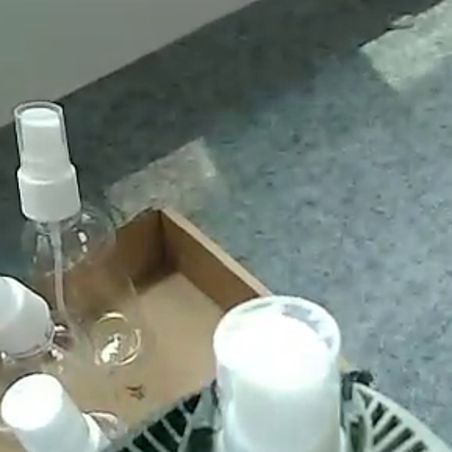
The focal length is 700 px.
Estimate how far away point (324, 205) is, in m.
0.416
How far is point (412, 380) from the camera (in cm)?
34.5
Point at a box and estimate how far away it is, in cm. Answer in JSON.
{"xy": [190, 282], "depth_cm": 38.5}
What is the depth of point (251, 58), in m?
0.503
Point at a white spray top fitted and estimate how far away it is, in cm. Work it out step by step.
Pixel: (47, 175)
Edge pixels: (20, 164), (70, 158)
Size in pixels = √((70 − 20)² + (164 − 158)²) = 50 px
Physical size ≈ 1.8 cm
Distance from the camera = focal length × physical size / size in pixels = 700 × 1.8 / 50 = 25.2 cm
